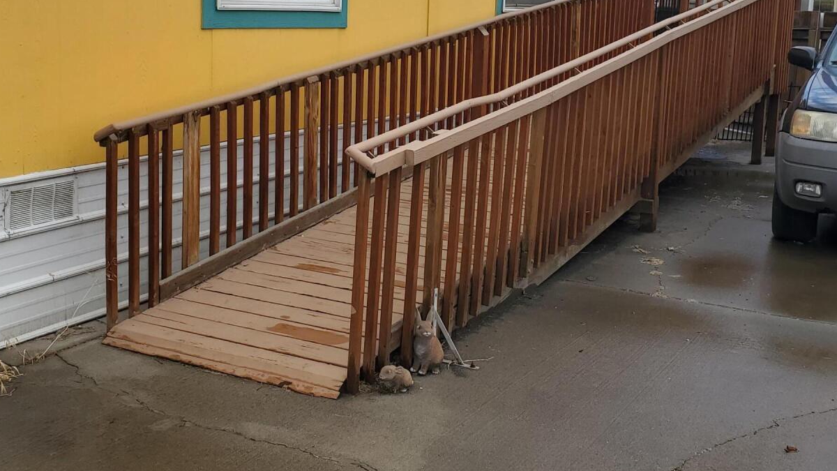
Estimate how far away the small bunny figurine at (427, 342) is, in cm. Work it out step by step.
Edges: (428, 314), (426, 374)
True size ≈ 26.9 cm
Size in the image = √((428 − 426)² + (374 − 314)²) = 60 px
Focal length ≈ 970 px
Depth = focal length × true size ÷ size in the image = 970 × 26.9 ÷ 60 = 434.9 cm
